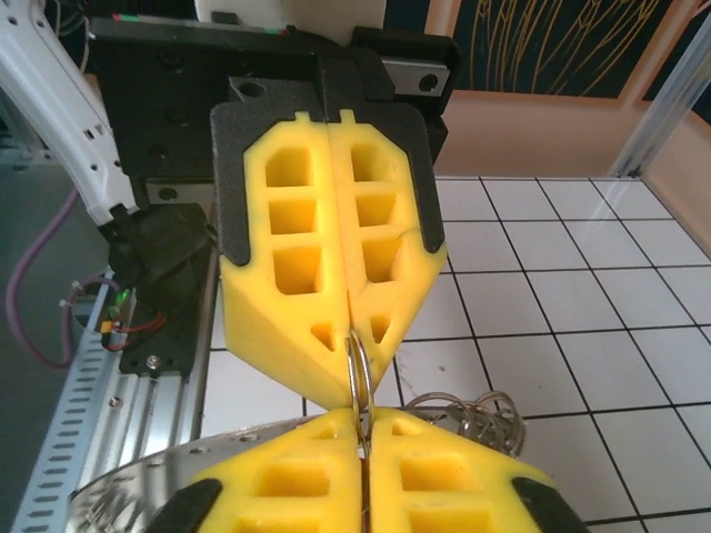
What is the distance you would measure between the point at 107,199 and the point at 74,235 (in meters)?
0.240

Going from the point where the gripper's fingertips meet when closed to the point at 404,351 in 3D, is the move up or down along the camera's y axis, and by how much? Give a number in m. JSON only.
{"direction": "down", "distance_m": 0.056}

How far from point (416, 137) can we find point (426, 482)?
7.9 centimetres

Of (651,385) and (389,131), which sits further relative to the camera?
(651,385)

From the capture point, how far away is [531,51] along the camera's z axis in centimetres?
65.4

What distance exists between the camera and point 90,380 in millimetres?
435

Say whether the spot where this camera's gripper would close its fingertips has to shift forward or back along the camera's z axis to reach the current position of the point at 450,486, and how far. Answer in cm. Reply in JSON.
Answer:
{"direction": "back", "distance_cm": 2.1}

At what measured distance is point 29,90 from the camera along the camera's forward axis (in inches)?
13.40

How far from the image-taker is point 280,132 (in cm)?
10.0

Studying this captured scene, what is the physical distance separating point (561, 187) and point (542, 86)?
0.542 feet

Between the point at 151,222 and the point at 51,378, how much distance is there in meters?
0.195

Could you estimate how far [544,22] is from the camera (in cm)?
62.5

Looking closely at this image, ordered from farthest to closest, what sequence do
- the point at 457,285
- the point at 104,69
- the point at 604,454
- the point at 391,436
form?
the point at 457,285 → the point at 604,454 → the point at 104,69 → the point at 391,436

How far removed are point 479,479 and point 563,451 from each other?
1.447 feet

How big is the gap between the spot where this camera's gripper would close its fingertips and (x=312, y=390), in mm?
15

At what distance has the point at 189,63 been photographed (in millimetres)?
106

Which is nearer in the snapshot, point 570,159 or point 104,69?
point 104,69

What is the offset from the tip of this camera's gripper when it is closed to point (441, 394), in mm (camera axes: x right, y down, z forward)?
(88, 95, 364)

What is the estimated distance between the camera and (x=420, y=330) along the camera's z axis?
0.513 m

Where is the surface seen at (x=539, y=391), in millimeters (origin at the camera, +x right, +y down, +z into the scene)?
(200, 131, 474)

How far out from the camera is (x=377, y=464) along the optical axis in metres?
0.067

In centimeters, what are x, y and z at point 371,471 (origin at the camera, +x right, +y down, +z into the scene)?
(0.3, 3.1, 6.7)

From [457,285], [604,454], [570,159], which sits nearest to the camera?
[604,454]

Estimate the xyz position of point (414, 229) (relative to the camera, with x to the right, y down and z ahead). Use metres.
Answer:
(0.014, -0.010, 0.102)

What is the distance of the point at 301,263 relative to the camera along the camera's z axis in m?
0.097

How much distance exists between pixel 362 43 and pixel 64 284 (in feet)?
1.696

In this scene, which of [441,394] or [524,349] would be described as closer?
[441,394]
